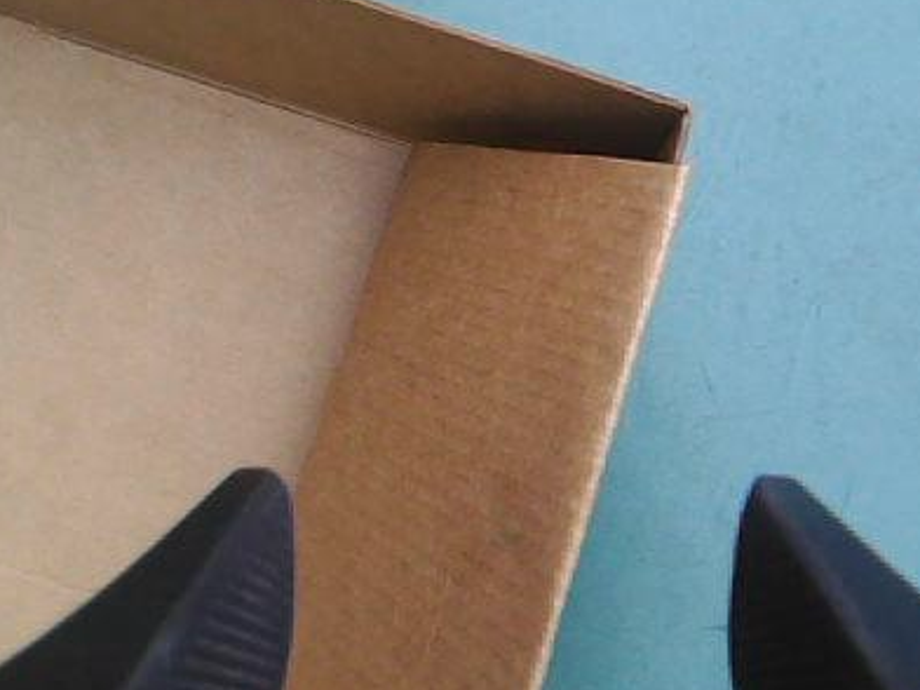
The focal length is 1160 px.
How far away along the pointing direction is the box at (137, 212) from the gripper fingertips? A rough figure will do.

Around 19 centimetres forward.

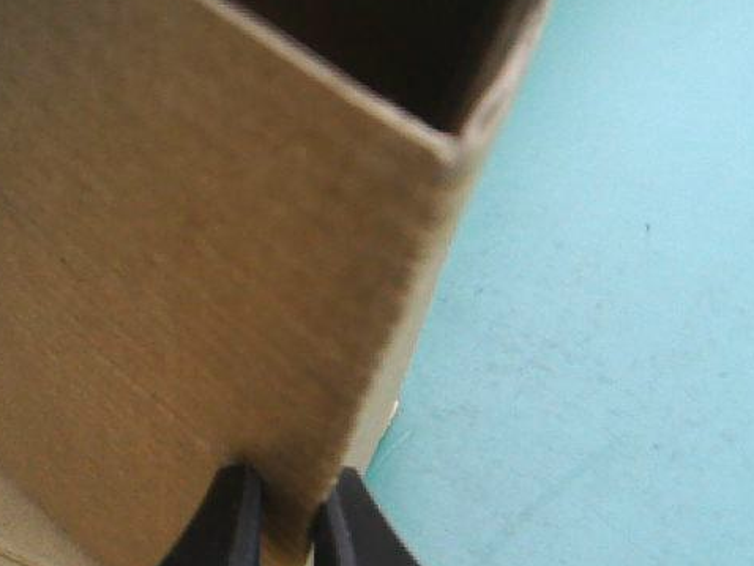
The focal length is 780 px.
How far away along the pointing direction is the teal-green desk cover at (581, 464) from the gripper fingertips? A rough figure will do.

Around 11 centimetres forward.

